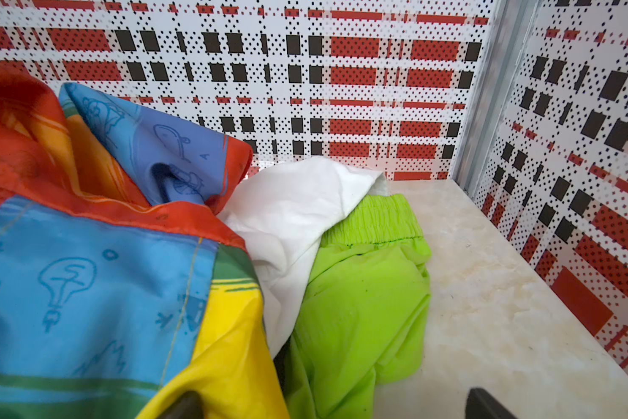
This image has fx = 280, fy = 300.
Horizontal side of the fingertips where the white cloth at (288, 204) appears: left
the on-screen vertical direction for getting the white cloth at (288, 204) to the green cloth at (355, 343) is down
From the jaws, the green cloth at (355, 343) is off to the right as seen in the photo.
